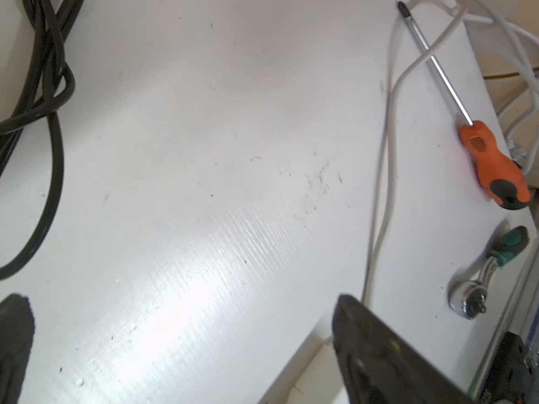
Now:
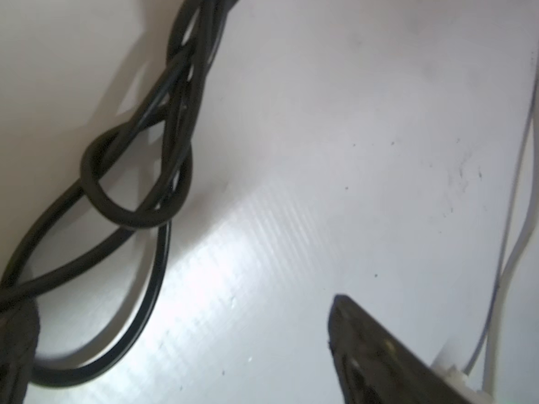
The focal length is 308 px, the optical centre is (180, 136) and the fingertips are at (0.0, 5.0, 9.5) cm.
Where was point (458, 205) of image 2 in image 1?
[321, 204]
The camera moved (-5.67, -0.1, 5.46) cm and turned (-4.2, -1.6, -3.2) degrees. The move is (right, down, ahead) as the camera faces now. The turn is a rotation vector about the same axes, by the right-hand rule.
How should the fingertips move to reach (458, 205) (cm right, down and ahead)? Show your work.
Match in image 1: (321, 204)
Lens distortion: small
With the camera's turn undone = (321, 204) rotated by (4.2, 1.6, 3.2) degrees = (326, 189)
Shift in x = 326 - 458 = -132 px
Pixels from centre = 326 - 180 = 146 px
Depth = (focal length * move right - pixels from centre * move ahead) / shift = (308 * (-5.67) - 146 * 5.46) / (-132) = (-1746.36 - 797.16) / (-132) = -2543.52 / (-132) = 19.3 cm
Right of the camera ≈ 17.4 cm
Down from the camera ≈ 4.1 cm
From the fingertips = (right, down, depth) - fingertips = (17.4, 4.1, 19.3) - (0.0, 5.0, 9.5) = (17.4, -0.9, 9.8) cm
If I closed now, would that point be between the fingertips? no
